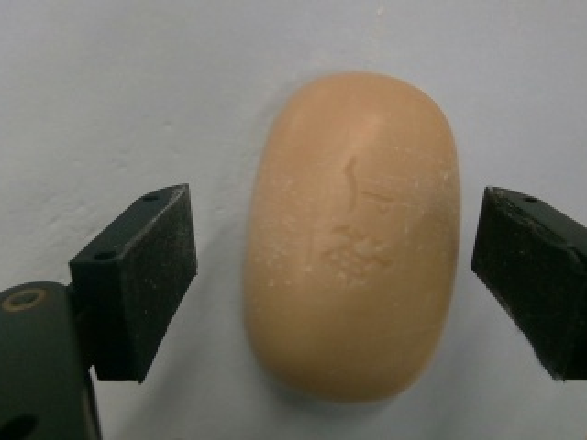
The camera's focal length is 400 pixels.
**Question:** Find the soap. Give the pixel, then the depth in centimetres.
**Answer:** 353,239, 10.0 centimetres

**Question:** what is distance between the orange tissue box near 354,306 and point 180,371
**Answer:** no orange tissue box in view

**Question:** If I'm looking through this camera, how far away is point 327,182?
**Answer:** around 10.3 centimetres

